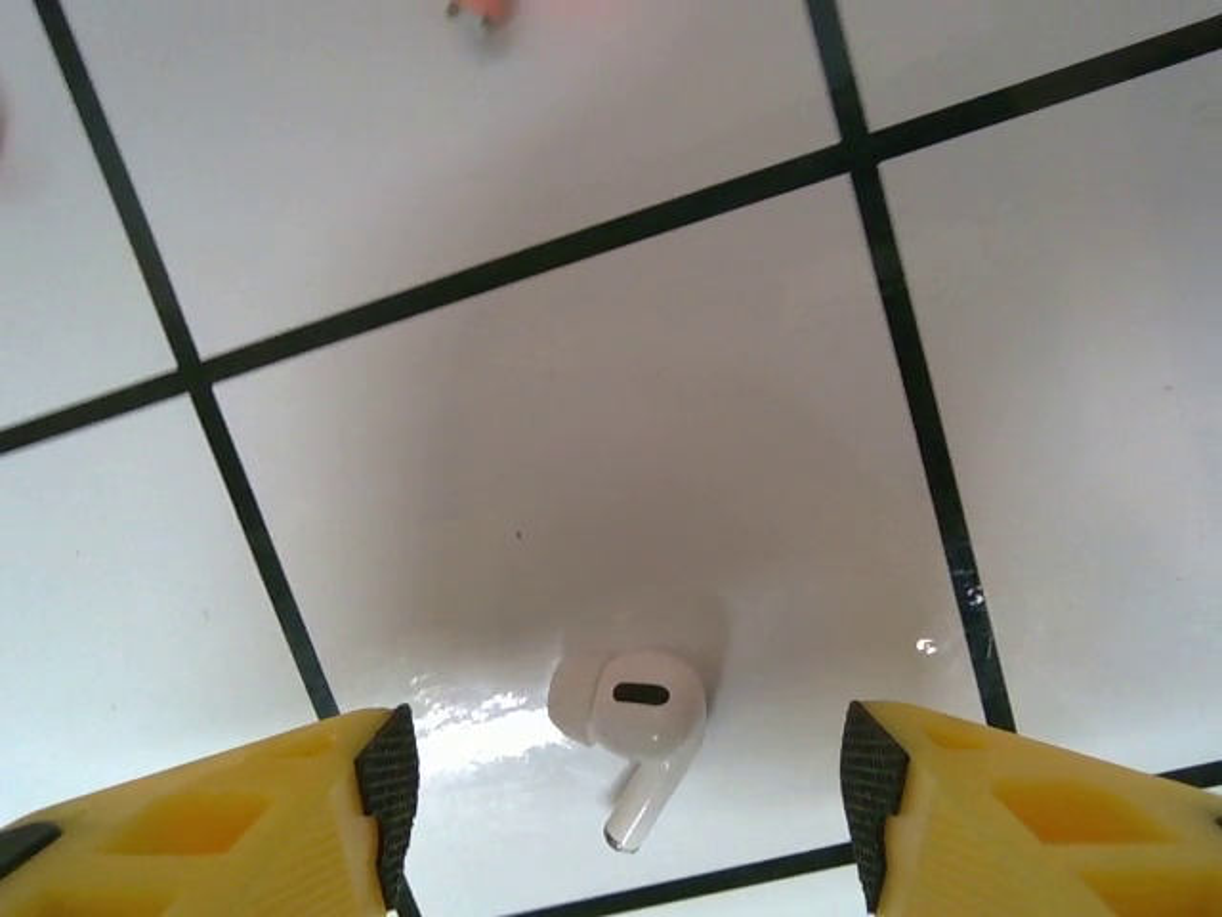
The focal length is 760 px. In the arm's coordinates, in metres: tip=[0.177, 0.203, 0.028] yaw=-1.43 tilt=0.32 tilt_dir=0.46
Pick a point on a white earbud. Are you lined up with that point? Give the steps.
White earbud: at (632, 721)
Spot straight below the gripper: (637, 684)
Error right in the image ≈ -0.001 m
Error up in the image ≈ -0.005 m
Image right, in the arm's axes = (cos(yaw), sin(yaw)) = (cos(-1.43), sin(-1.43)) = (0.140, -0.990)
Image up, in the arm's axes = (-sin(yaw), cos(yaw)) = (0.990, 0.140)
Move = error right × image right + error up × image up = -0.001 × (0.140, -0.990) + (-0.005) × (0.990, 0.140) = (-0.005, 0.000) m
Target = tip + move = (0.177, 0.203) + (-0.005, 0.000) = (0.172, 0.203) m
Distance to move = √((-0.005)² + 0.000²) = 0.005 m
Lined up (within 0.02 m)? 0.005 < 0.02, so yes
